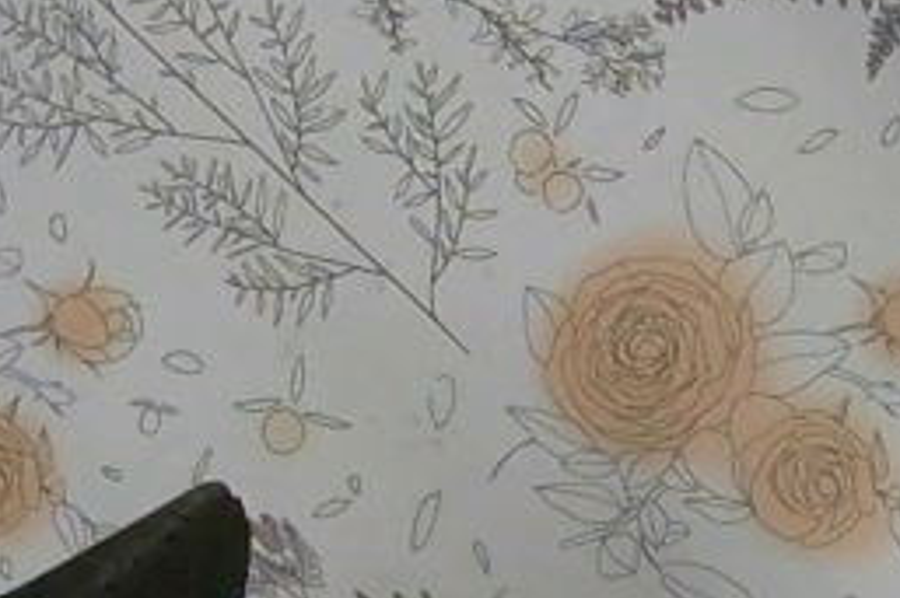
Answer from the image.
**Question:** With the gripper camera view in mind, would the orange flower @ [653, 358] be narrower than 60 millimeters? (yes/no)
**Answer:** Yes

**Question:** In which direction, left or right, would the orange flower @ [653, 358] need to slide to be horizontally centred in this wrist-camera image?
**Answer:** left

